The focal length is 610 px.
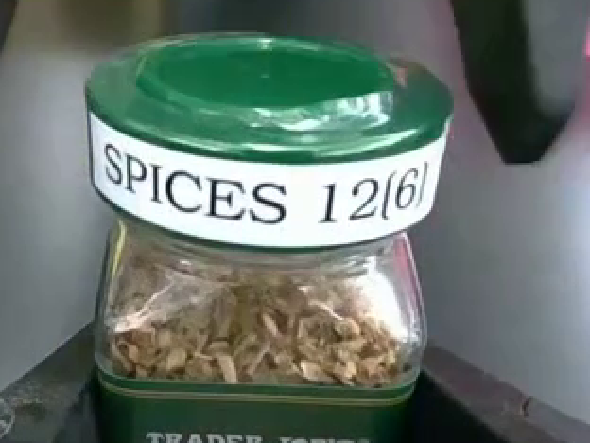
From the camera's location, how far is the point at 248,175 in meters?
0.060

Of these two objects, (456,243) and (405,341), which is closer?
(405,341)

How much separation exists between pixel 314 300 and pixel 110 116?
0.030m

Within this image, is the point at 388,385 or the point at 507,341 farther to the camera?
the point at 507,341

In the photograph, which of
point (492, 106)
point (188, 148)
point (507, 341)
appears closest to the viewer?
point (188, 148)

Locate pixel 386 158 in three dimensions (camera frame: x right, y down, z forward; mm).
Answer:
(9, -6, 63)

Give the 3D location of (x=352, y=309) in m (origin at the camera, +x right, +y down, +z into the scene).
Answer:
(0.006, 0.010, 0.072)

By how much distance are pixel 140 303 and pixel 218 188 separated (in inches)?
0.74

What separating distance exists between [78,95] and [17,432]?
257mm

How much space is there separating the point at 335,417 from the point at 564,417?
26 mm

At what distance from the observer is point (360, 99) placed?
2.66 inches

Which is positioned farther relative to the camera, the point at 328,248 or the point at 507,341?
the point at 507,341

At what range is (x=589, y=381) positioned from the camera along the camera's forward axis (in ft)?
0.953

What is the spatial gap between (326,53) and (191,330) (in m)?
0.037

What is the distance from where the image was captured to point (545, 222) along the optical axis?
33.2cm

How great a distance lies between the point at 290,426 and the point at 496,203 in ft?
0.909

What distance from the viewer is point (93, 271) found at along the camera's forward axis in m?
0.248

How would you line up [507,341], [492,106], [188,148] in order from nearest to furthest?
1. [188,148]
2. [492,106]
3. [507,341]

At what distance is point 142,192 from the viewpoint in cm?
6.4

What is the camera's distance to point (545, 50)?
0.238 feet

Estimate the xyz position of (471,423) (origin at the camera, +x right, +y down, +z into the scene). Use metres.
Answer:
(0.020, 0.023, 0.074)

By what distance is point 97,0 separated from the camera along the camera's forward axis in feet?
1.076

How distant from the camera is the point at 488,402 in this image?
0.079m
